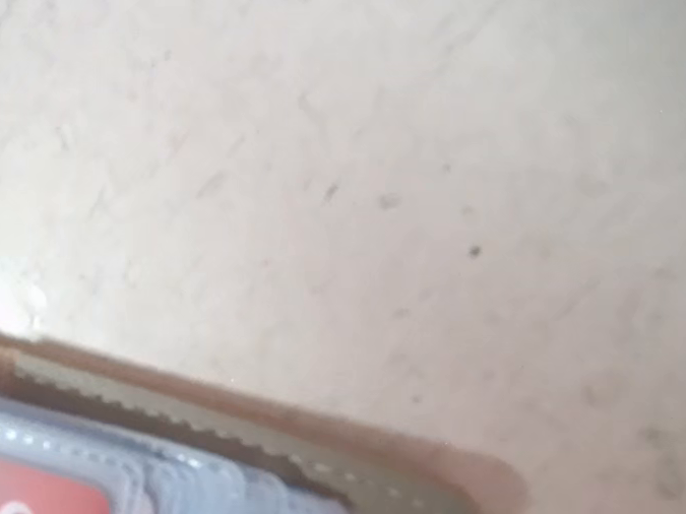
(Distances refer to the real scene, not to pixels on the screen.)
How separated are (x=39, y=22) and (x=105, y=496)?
2.07 inches

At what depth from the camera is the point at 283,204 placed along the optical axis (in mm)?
81

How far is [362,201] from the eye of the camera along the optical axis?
81 mm

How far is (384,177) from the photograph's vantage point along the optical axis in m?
0.08

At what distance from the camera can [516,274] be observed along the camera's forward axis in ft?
0.27

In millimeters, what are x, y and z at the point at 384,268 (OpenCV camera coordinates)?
(4, 1, 82)

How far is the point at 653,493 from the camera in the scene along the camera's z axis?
8.7 cm

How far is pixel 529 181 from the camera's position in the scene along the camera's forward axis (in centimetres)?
8.2

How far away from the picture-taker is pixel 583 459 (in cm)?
8.6

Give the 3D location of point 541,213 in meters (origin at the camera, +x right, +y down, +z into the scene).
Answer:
(0.018, -0.003, 0.083)

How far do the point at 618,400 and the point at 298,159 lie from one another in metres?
0.04

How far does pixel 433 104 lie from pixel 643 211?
0.02m

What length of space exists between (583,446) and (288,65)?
0.05 m

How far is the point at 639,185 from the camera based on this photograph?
0.08 metres

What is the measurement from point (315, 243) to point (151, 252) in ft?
0.06

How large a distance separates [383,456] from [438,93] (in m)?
0.04

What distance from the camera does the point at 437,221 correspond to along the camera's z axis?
0.08 meters

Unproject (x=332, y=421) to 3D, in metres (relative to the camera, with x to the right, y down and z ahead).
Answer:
(-0.001, 0.018, 0.084)
